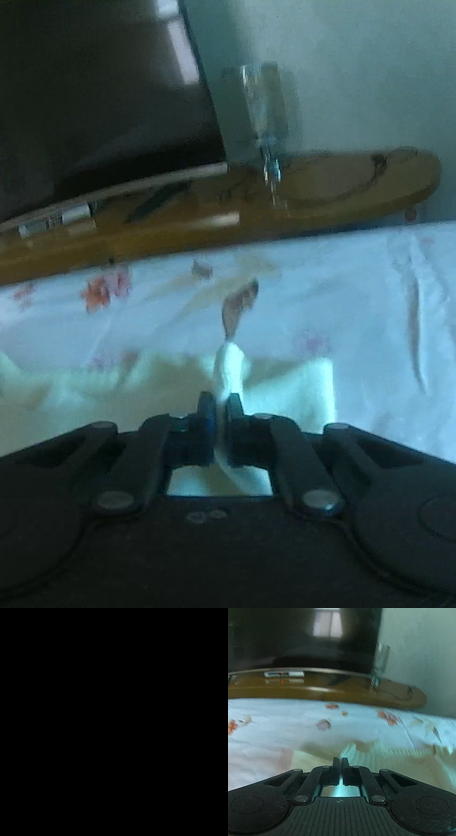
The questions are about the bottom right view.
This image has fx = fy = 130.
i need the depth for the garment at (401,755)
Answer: Roughly 22.2cm.
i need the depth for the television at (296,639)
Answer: Roughly 60.8cm.
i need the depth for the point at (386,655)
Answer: Roughly 78.7cm.
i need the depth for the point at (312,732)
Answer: Roughly 24.7cm.
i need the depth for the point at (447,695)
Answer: Roughly 100.1cm.
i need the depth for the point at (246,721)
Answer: Roughly 23.8cm.
